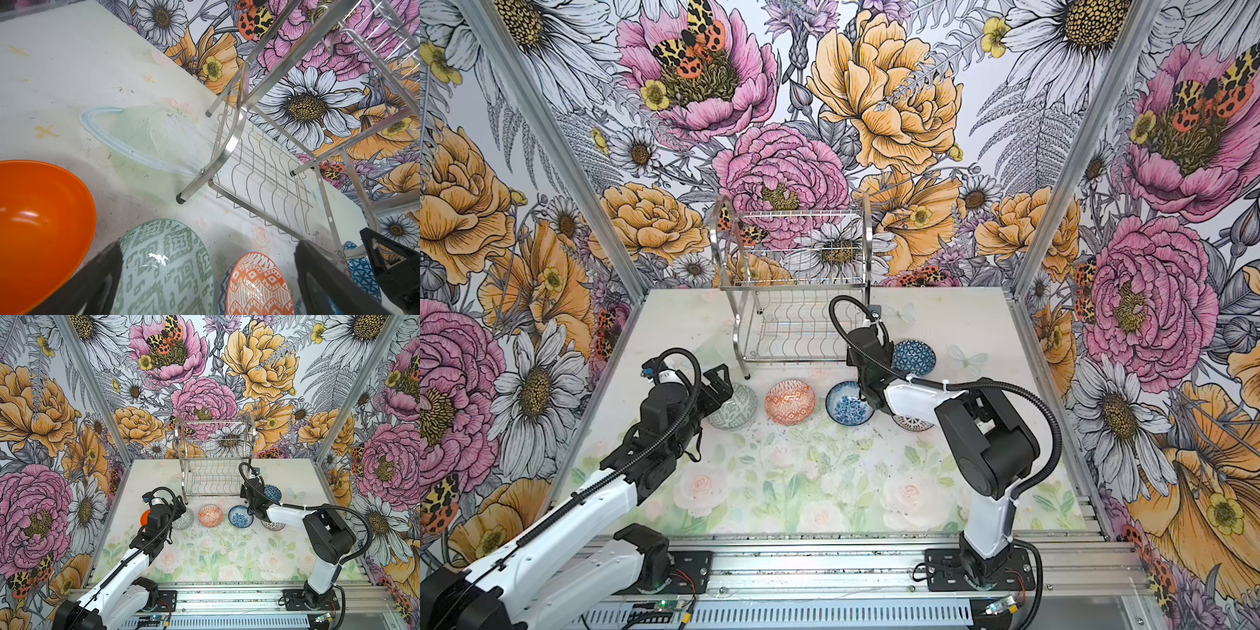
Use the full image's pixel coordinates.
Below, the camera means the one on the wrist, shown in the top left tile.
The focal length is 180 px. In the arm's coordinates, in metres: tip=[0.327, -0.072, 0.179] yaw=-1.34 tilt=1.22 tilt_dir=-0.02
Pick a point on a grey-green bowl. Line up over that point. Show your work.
Grey-green bowl: pixel (163, 270)
Spot straight below the gripper: (129, 281)
Error right in the picture ≈ 0.038 m
Error up in the picture ≈ 0.013 m
Picture right, in the arm's axes = (cos(yaw), sin(yaw)) = (cos(-1.34), sin(-1.34)) = (0.229, -0.973)
Picture up, in the arm's axes = (-sin(yaw), cos(yaw)) = (0.973, 0.229)
Move = error right * picture right + error up * picture up = 0.038 * (0.229, -0.973) + 0.013 * (0.973, 0.229) = (0.021, -0.034) m
Target = tip + move = (0.327, -0.072) + (0.021, -0.034) = (0.348, -0.106) m
Distance to move = sqrt(0.021^2 + (-0.034)^2) = 0.040 m
Lined up before moving (within 0.02 m)? 0.040 >= 0.02, so no
